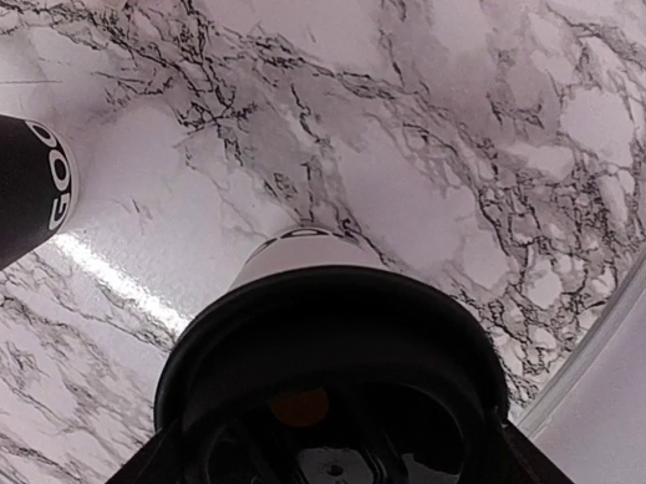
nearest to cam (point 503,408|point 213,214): point 503,408
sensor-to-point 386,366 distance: 8cm
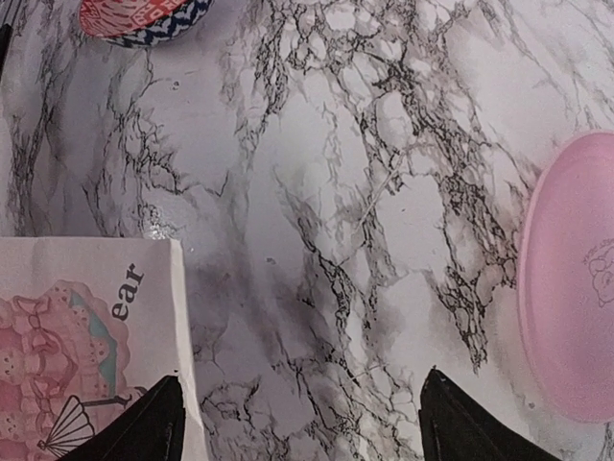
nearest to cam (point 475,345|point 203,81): point 475,345
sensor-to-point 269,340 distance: 18cm
